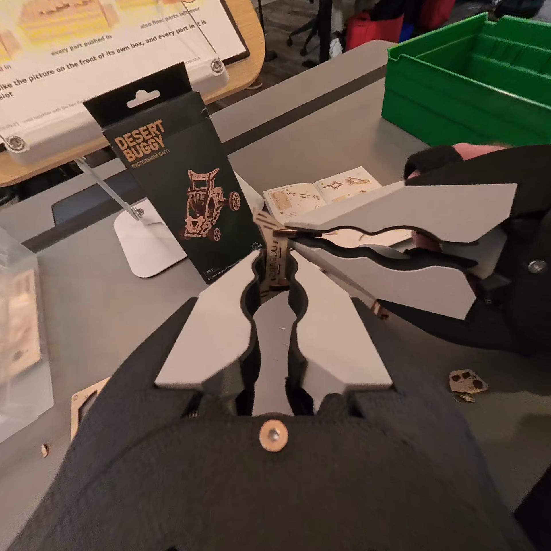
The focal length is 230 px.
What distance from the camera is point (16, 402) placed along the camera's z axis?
0.216m

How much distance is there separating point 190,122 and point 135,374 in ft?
0.782

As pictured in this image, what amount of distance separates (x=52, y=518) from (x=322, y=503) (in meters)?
0.049

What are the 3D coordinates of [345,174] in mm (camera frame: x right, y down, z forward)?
(117, -169, 384)

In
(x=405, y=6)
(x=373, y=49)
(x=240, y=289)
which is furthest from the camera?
(x=405, y=6)

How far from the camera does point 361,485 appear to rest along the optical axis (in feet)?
0.139

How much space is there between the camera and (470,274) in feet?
0.402

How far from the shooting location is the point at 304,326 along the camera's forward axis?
0.080m

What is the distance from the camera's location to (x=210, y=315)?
0.280ft

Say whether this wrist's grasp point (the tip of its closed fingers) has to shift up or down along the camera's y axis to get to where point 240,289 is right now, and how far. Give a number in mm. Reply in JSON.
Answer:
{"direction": "down", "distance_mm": 22}

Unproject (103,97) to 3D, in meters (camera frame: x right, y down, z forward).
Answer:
(-0.144, -0.149, 0.194)

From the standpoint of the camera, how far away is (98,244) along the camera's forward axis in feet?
1.235

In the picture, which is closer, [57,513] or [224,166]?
[57,513]

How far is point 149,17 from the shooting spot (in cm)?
22.3

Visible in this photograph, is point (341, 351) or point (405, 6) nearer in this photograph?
point (341, 351)

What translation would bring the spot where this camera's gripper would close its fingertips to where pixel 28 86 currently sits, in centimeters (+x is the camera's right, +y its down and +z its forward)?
(-21.6, -15.0, 5.1)

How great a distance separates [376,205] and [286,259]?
0.051 m

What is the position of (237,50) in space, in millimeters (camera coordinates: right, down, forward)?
(-40, -236, 243)

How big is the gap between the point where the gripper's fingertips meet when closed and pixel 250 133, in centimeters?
45.3

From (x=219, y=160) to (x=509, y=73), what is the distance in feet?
1.804

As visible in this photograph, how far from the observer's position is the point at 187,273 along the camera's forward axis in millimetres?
324

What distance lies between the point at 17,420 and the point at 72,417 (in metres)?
0.040

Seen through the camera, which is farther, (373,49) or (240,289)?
(373,49)

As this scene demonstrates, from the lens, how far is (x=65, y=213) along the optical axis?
0.429 m

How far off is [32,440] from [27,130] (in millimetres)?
298

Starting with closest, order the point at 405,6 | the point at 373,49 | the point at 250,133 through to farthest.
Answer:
the point at 250,133, the point at 373,49, the point at 405,6

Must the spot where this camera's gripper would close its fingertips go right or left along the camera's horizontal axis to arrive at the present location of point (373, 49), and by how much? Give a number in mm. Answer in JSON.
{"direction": "right", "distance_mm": 271}
